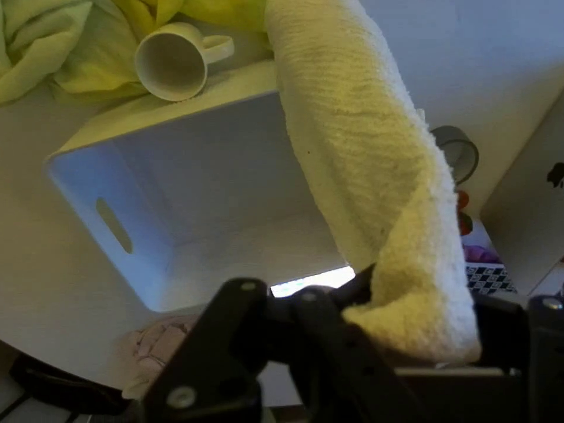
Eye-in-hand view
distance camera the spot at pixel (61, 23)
54.3 cm
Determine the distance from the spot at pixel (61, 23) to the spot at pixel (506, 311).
59.9 cm
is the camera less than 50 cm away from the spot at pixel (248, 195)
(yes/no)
no
